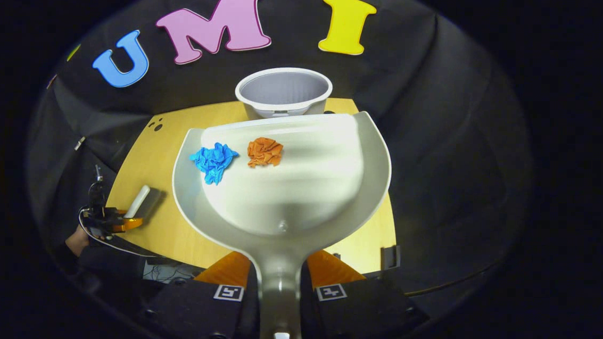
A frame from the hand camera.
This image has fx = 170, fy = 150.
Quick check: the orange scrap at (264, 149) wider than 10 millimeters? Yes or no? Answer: yes
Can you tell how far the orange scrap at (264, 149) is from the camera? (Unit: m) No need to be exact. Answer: 0.17 meters
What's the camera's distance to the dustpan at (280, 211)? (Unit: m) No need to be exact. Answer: 0.15 meters
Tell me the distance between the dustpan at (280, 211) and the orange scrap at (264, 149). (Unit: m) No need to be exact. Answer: 0.07 meters
